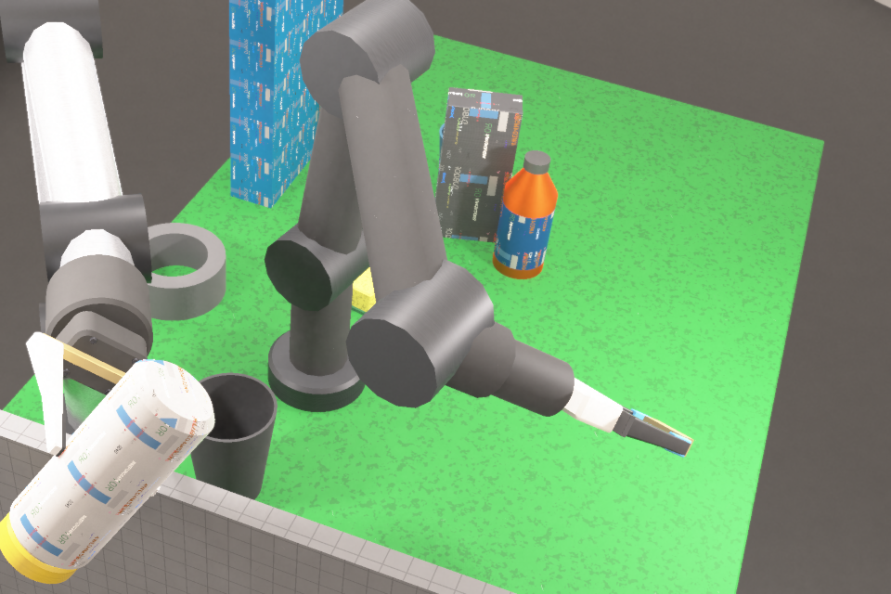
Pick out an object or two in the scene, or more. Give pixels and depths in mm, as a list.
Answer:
- bottle (525, 219): 1408 mm

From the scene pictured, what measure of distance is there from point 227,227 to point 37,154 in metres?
0.445

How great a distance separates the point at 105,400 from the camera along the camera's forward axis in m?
0.729

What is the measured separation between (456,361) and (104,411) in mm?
276

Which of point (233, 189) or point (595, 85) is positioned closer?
point (233, 189)

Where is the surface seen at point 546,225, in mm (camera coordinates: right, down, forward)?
(118, -84, 1423)

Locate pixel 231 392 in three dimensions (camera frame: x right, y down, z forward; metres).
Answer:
(-0.203, 0.090, 1.153)

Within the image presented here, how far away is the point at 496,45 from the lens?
3.451 metres

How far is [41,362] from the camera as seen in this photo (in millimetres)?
786

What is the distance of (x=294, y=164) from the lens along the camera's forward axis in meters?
1.552

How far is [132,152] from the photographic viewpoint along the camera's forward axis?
2874 millimetres

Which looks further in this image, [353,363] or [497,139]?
[497,139]

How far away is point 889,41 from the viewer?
3.736 metres

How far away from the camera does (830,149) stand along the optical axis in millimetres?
3225

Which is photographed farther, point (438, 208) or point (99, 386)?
point (438, 208)

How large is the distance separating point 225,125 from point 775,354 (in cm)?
190.1

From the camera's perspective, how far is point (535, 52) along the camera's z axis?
3444 millimetres

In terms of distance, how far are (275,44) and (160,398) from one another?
0.742 metres
